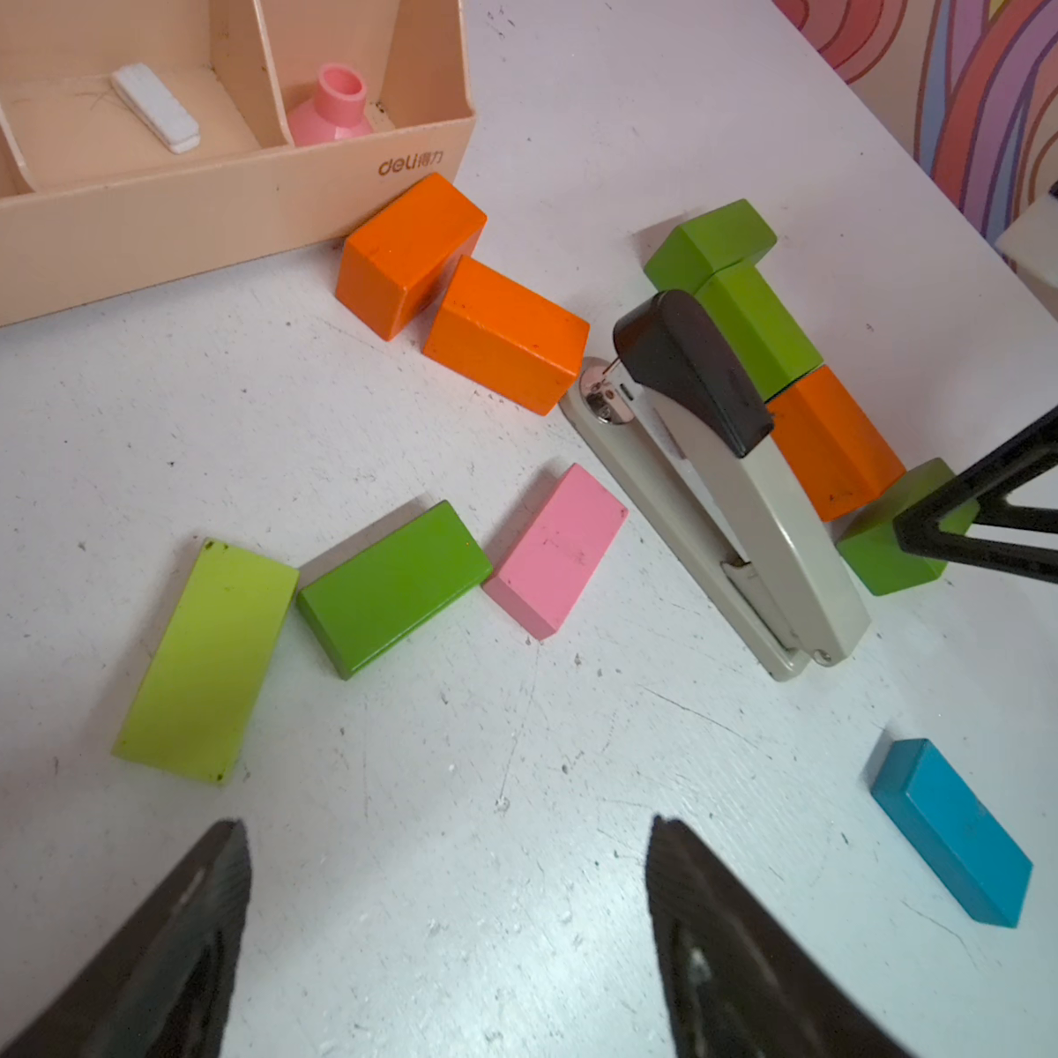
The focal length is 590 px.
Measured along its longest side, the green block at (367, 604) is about 6.0cm.
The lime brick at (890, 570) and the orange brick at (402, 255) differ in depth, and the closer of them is the orange brick.
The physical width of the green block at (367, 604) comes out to 2.8cm.
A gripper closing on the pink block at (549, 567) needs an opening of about 2.8cm.
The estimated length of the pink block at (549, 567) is 6.1cm.
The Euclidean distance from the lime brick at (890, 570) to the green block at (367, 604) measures 24.1cm.
